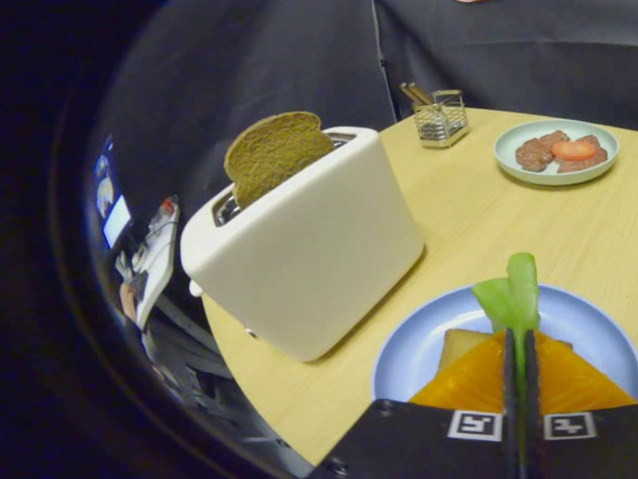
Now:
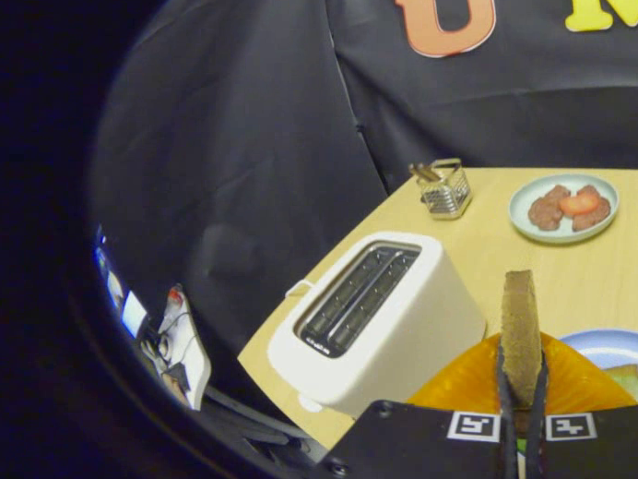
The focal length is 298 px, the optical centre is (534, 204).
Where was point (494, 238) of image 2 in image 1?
[472, 169]
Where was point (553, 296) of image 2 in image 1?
[508, 238]
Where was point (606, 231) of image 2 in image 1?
[594, 181]
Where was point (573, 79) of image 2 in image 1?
[601, 34]
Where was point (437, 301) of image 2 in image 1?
[348, 197]
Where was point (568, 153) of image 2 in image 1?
[584, 109]
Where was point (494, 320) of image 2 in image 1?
[437, 251]
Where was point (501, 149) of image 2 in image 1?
[515, 97]
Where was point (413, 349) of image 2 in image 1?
[302, 242]
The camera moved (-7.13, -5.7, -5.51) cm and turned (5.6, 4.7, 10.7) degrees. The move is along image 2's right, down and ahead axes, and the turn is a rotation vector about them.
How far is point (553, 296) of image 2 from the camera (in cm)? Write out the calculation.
Same point in image 1: (508, 238)
Lens distortion: too large to triangulate
Depth ≈ 38.0 cm
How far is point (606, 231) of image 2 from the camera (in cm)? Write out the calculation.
Same point in image 1: (594, 181)
Lens distortion: small
Corrected for the turn = (594, 181) rotated by (-5.6, -4.7, -10.7) degrees = (566, 202)
Disparity in x = 566 − 606 = -40 px
Pixels from centre = 566 − 534 = 32 px
Depth = (focal length × move right − pixels from centre × move ahead) ÷ disparity = (298 × (-7.13) − 32 × (-5.51)) ÷ (-40) = (-2124.74 − (-176.32)) ÷ (-40) = -1948.42 ÷ (-40) = 48.7 cm
